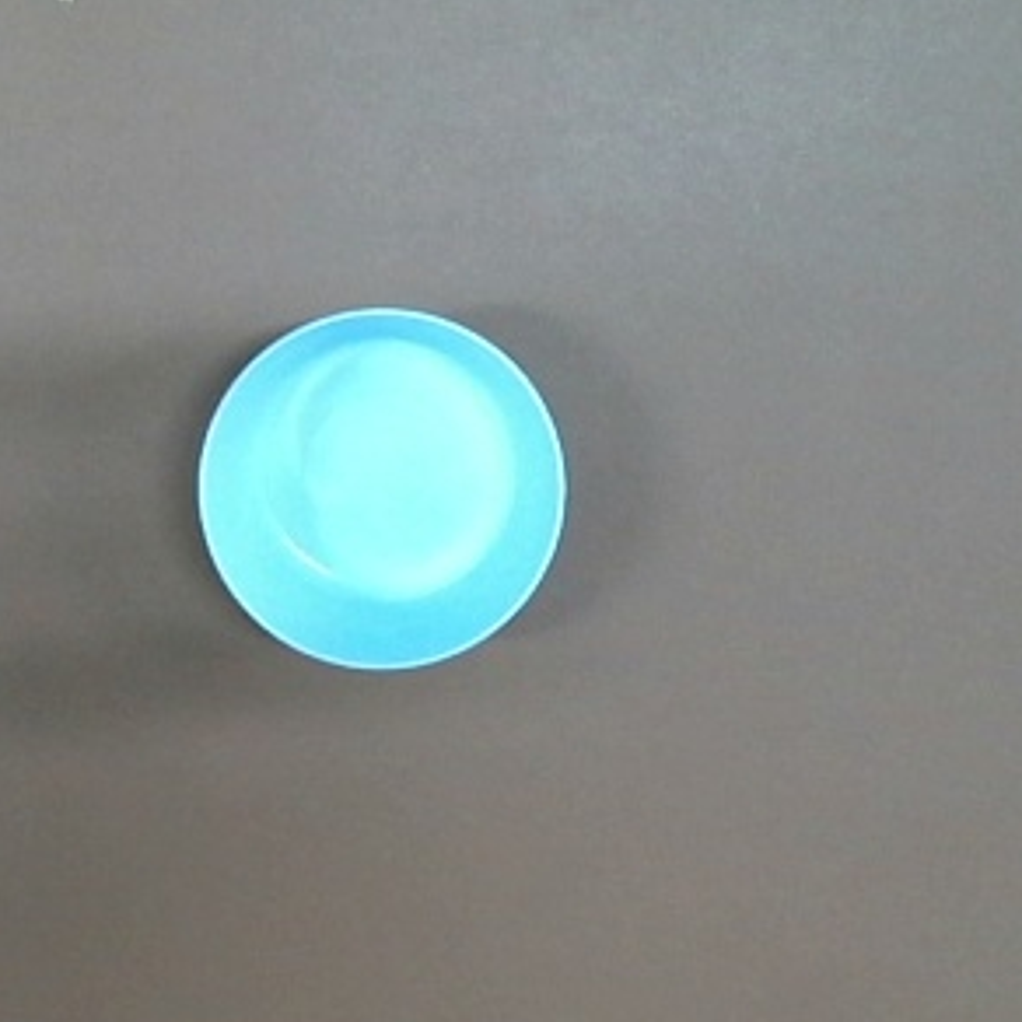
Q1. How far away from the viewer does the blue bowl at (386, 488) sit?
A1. approximately 48.7 cm

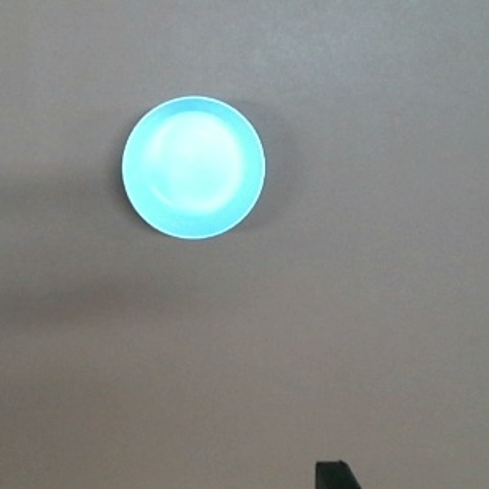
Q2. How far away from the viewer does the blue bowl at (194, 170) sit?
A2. approximately 56.0 cm

